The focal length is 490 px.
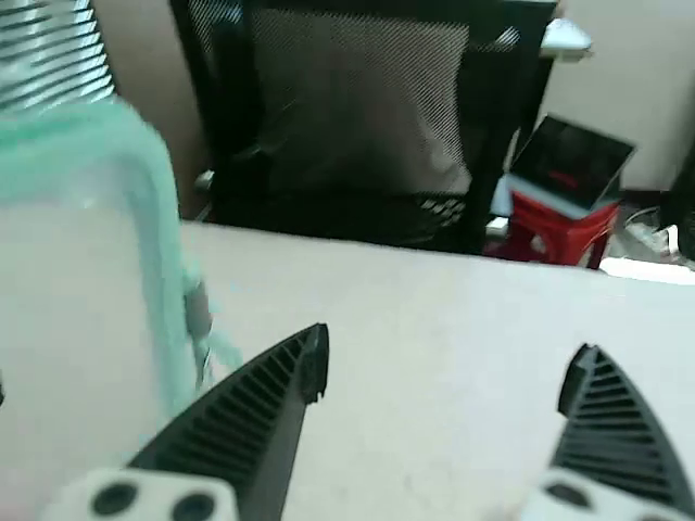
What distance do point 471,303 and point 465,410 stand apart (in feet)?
0.39

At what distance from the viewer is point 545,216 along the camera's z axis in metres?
1.38

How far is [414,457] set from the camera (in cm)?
32.2

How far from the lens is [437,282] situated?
46.9 cm

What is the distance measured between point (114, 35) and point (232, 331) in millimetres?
1045

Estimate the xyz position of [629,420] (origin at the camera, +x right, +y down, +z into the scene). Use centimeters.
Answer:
(5.3, 3.1, 9.6)

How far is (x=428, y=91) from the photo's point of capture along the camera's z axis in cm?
63.8

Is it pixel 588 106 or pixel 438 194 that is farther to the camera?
pixel 588 106

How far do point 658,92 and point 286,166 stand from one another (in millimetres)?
1915

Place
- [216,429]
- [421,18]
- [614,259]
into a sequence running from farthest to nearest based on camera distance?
[614,259]
[421,18]
[216,429]

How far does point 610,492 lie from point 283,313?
1.186 feet

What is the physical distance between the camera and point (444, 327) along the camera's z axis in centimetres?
42.3

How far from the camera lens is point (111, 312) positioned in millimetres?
408

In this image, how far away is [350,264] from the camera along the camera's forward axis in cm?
48.3

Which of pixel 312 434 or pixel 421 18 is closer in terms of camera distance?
pixel 312 434

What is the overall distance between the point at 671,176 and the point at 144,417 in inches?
95.98

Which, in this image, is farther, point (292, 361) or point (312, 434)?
point (312, 434)

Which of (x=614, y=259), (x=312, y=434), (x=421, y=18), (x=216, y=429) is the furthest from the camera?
(x=614, y=259)

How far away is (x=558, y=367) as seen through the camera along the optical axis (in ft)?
1.30

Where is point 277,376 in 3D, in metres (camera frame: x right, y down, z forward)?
(-0.018, 0.026, 0.111)

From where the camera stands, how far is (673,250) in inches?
76.14

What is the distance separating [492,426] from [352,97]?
46.8 centimetres

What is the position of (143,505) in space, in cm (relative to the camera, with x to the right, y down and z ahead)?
(-3.0, 3.4, 6.9)
